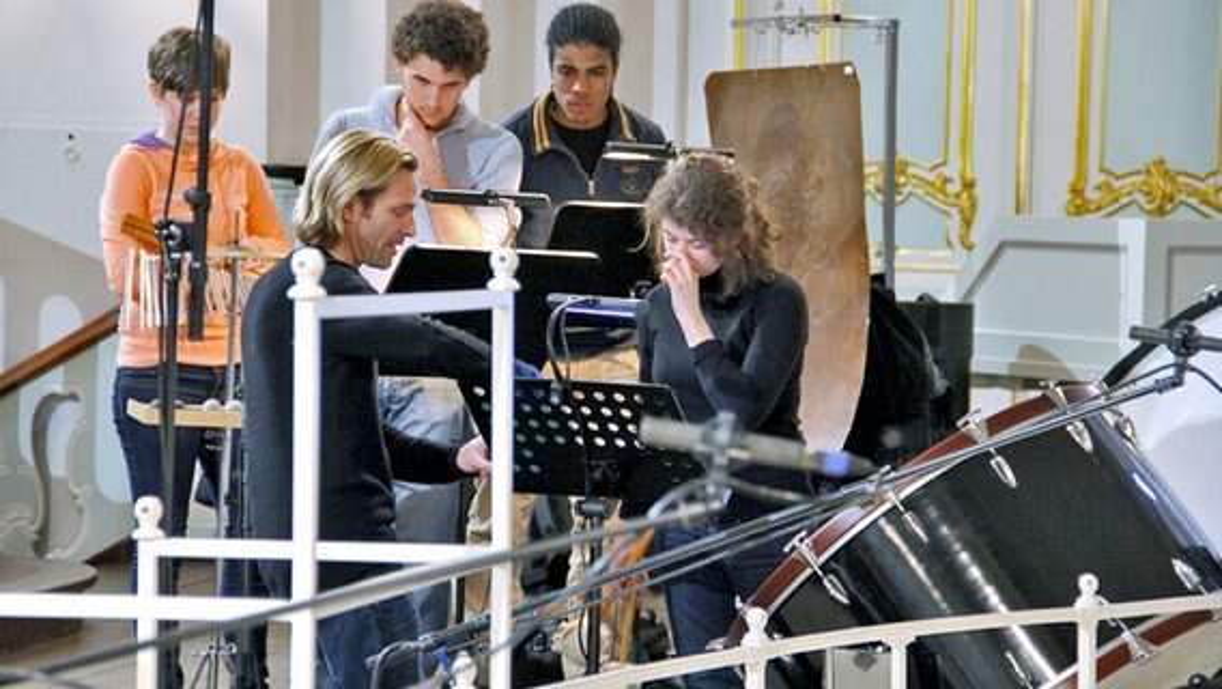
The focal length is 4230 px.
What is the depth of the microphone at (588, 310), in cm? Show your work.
Edges: (546, 302), (639, 309)
Physical size across the line of sight ~ 18.3 cm
Apparent size = sqrt((639 - 546)**2 + (309 - 302)**2) = 93 px
Distance from the camera = focal length * physical size / apparent size = 4230 * 18.3 / 93 = 832.4 cm
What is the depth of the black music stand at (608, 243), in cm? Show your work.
Edges: (547, 248), (650, 249)
Physical size across the line of sight ~ 22.1 cm
Apparent size = sqrt((650 - 547)**2 + (249 - 248)**2) = 103 px
Distance from the camera = focal length * physical size / apparent size = 4230 * 22.1 / 103 = 907.6 cm
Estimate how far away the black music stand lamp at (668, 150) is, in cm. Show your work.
Edges: (603, 152), (734, 152)
Physical size across the line of sight ~ 30.2 cm
Apparent size = 734 - 603 = 131 px
Distance from the camera = focal length * physical size / apparent size = 4230 * 30.2 / 131 = 975.2 cm
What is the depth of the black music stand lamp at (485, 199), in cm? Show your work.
Edges: (420, 196), (551, 200)
Physical size across the line of sight ~ 27.8 cm
Apparent size = sqrt((551 - 420)**2 + (200 - 196)**2) = 131 px
Distance from the camera = focal length * physical size / apparent size = 4230 * 27.8 / 131 = 897.7 cm
